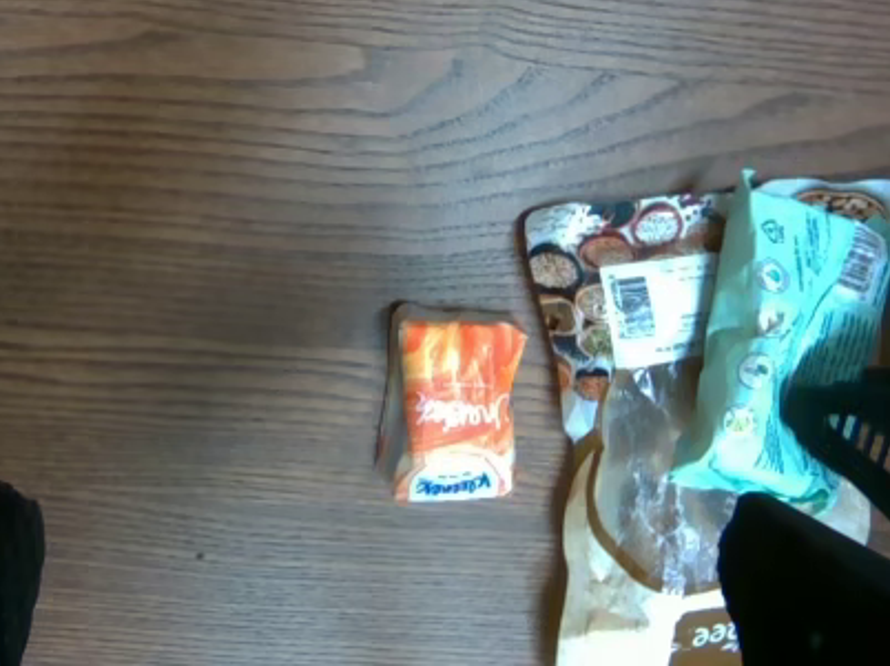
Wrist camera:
- Distance from the jaw tips to the barcode at (629, 288) along the approach axis?
- Approx. 17.5 centimeters.
- How far must the fingertips go to be at the teal snack bag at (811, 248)?
- It measures 23.6 centimeters.
- left or right of the gripper, the barcode at (629, 288)?
- For the barcode at (629, 288), it's right.
